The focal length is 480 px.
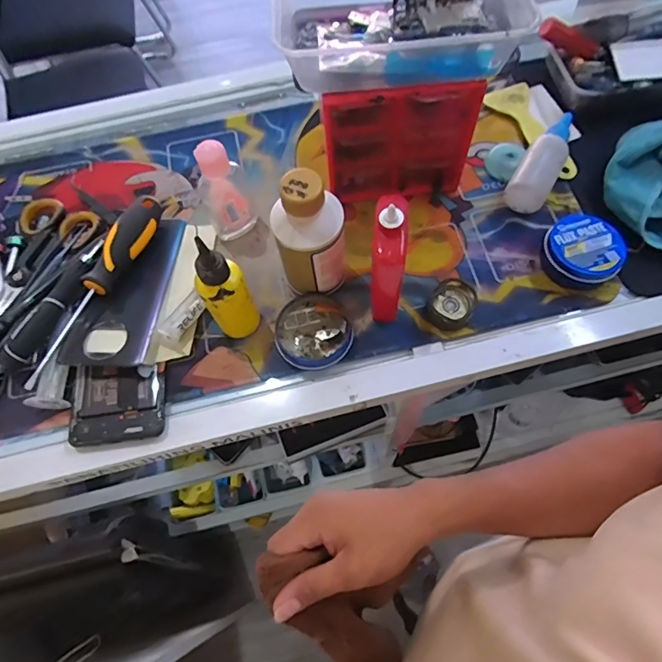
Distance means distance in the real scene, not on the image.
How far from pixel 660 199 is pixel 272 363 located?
1.175 feet

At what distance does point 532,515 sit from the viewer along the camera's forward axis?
1.259 ft

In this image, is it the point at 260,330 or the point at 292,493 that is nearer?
the point at 260,330

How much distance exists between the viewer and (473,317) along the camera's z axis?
404 millimetres

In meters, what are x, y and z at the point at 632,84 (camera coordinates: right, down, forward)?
(0.282, -0.230, 0.445)

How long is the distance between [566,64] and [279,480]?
91.0cm

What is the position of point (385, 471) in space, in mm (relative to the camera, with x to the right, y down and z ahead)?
(122, 316, 1072)

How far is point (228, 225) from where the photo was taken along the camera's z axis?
0.429 meters

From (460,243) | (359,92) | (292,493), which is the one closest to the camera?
(359,92)

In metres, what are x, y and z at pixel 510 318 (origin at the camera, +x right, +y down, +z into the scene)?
(0.152, -0.011, 0.406)

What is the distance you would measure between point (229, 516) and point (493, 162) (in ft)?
2.994

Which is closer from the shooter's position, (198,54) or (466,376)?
(466,376)

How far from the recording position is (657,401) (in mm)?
1108

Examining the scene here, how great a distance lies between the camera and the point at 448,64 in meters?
0.328

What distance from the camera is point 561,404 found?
3.468 feet

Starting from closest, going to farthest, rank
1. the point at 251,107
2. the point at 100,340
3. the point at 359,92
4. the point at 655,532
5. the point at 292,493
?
1. the point at 655,532
2. the point at 359,92
3. the point at 100,340
4. the point at 251,107
5. the point at 292,493

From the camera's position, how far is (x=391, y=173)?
431 mm

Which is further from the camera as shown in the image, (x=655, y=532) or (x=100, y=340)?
(x=100, y=340)

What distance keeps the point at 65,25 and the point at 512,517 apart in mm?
1742

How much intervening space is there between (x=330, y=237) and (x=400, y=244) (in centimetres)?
5.1

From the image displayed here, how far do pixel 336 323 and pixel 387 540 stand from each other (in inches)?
6.88

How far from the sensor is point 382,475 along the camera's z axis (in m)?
1.069

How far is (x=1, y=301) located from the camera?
0.411m
